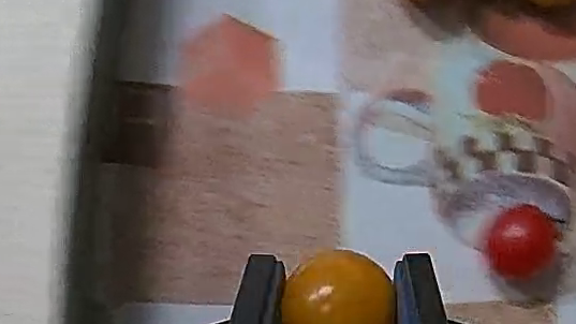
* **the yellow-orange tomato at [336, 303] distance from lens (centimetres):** 11.2
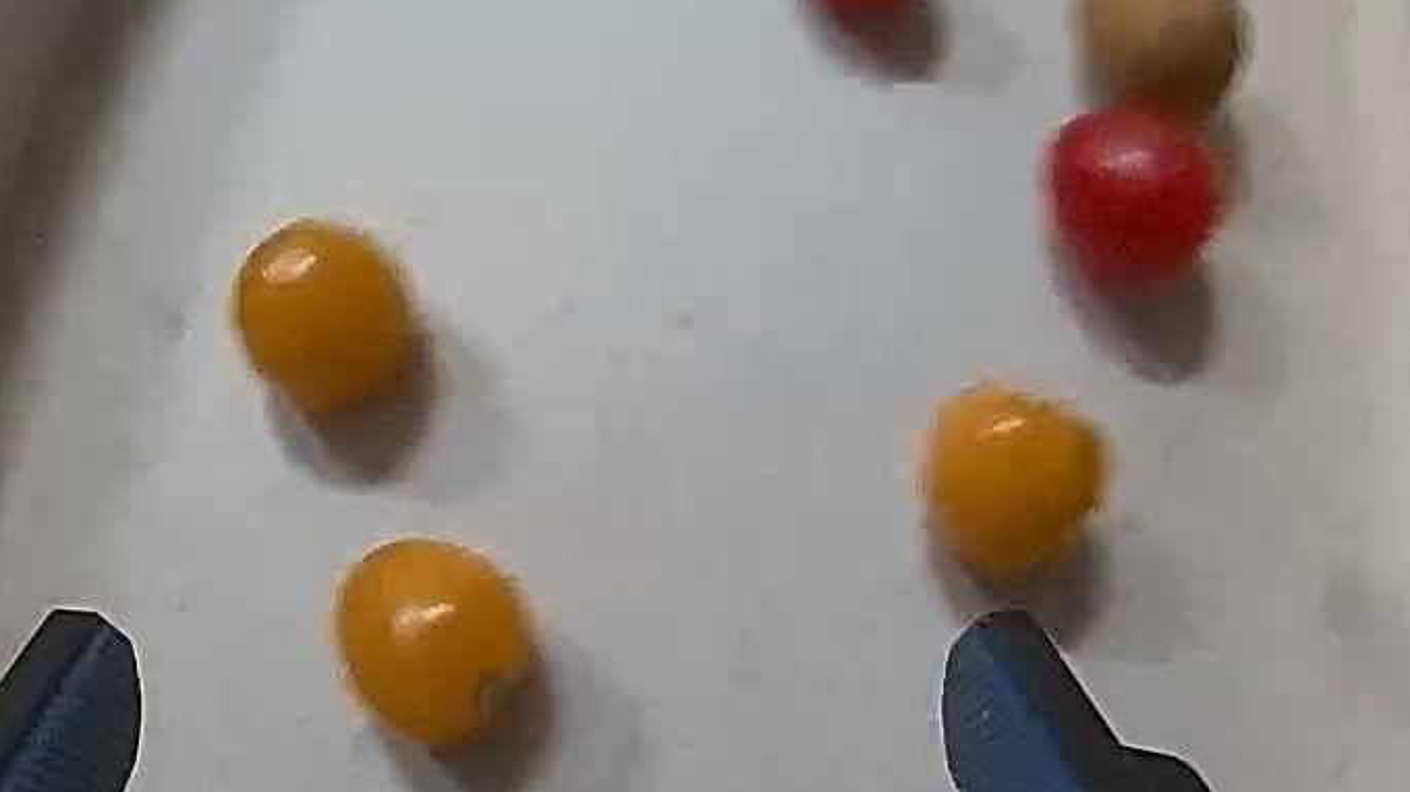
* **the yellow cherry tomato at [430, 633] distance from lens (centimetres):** 13.0
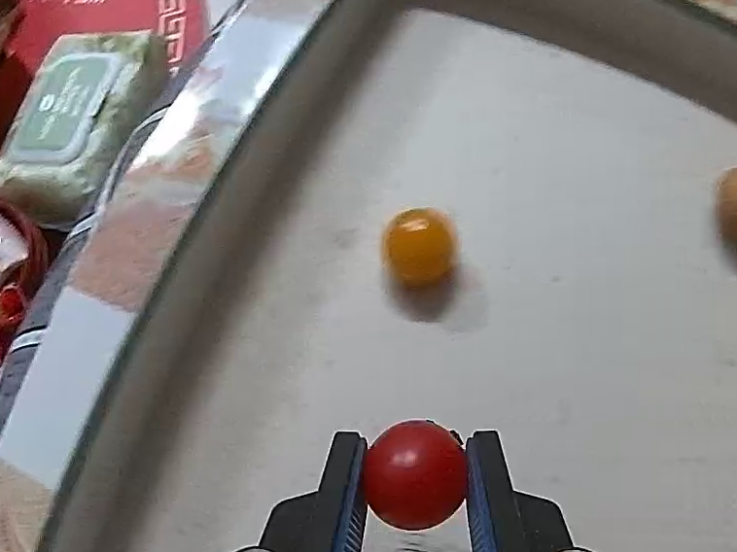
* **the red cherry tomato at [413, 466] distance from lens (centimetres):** 11.0
